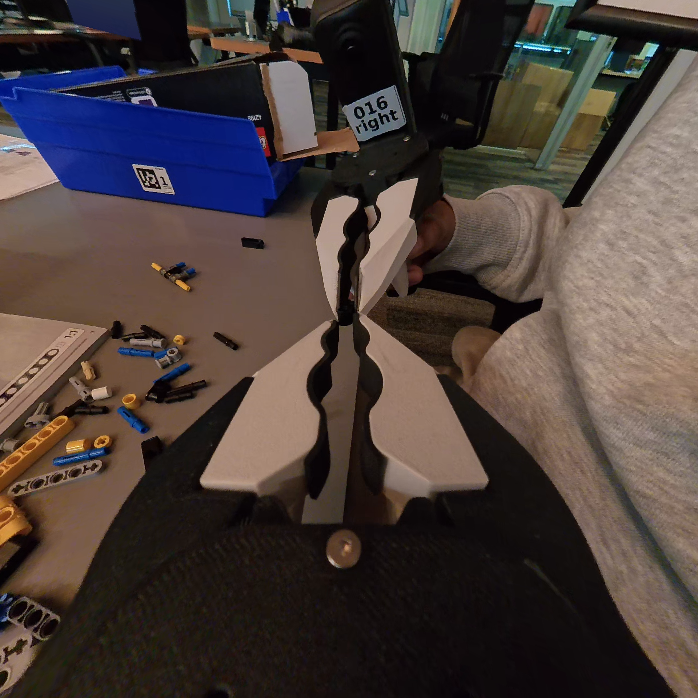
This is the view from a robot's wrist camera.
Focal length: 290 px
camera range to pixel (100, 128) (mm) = 311
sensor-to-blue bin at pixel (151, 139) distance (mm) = 314
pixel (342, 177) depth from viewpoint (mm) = 214
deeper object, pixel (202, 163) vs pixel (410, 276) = pixel (202, 163)
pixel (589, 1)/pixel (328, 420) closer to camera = pixel (328, 420)
